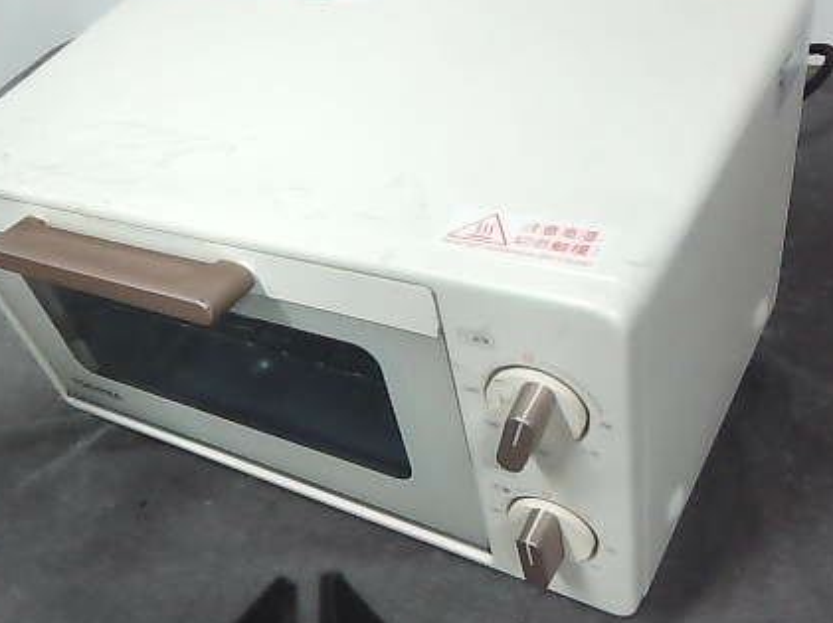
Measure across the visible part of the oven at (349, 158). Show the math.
Physical size ≈ 39.1 cm
Endpoints: (63, 47), (766, 320)
Size in the image = √((766 - 63)² + (320 - 47)²) = 754 px
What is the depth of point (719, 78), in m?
0.322
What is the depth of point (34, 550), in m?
0.521
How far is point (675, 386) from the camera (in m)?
0.323
